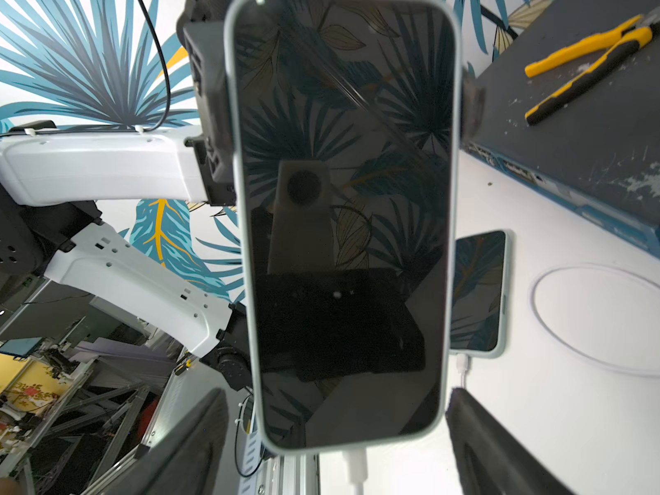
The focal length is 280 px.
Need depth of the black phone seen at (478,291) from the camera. 31.1 cm
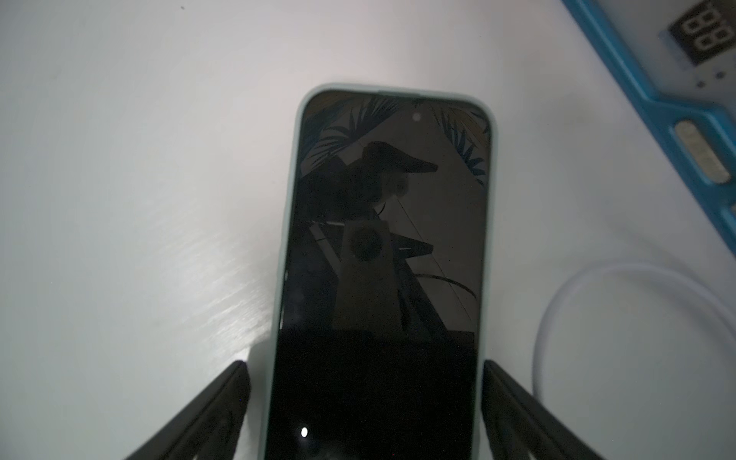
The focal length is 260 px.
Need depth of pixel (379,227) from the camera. 9.5 cm
